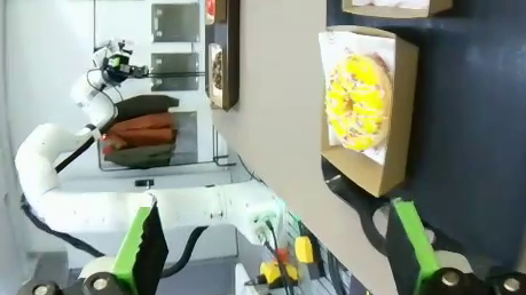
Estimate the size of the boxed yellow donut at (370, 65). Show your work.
Real size ~ 15.1 cm
Opposite edges: (368, 28), (368, 191)
Apparent size = 191 - 28 = 163 px
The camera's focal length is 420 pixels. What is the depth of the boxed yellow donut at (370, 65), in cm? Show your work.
Depth = focal length * real size / apparent size = 420 * 15.1 / 163 = 38.9 cm
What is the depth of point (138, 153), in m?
4.057
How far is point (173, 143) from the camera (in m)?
4.206
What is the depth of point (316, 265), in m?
0.879
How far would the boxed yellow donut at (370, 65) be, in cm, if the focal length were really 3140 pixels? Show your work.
Depth = focal length * real size / apparent size = 3140 * 15.1 / 163 = 290.9 cm
